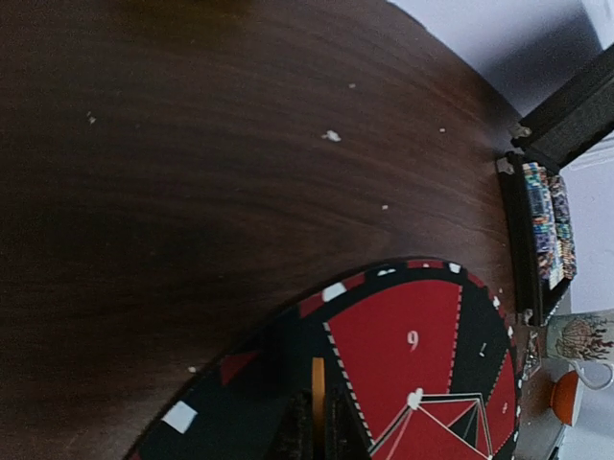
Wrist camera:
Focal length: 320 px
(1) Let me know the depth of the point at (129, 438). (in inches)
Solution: Roughly 3.8 in from the viewpoint.
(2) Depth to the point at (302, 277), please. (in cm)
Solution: I'd estimate 15.6 cm.
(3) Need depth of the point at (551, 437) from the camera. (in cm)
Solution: 48.0 cm or so.
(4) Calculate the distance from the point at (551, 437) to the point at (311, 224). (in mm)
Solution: Looks like 742 mm.
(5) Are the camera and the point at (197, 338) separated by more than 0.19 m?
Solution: no
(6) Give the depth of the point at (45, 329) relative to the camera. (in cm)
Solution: Roughly 8.5 cm.
